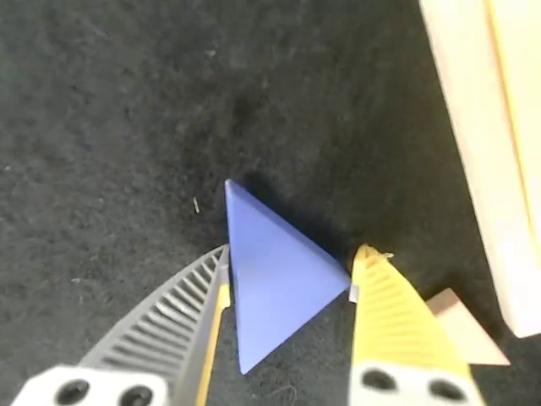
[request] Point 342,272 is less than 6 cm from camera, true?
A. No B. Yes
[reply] A. No
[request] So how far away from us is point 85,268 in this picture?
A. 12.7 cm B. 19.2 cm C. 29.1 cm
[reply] A. 12.7 cm
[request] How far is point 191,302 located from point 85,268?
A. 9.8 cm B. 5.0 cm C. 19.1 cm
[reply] B. 5.0 cm
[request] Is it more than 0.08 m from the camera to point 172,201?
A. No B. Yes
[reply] B. Yes
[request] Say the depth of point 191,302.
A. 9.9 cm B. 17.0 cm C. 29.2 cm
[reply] A. 9.9 cm
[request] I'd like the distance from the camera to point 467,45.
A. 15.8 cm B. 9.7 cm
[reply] B. 9.7 cm
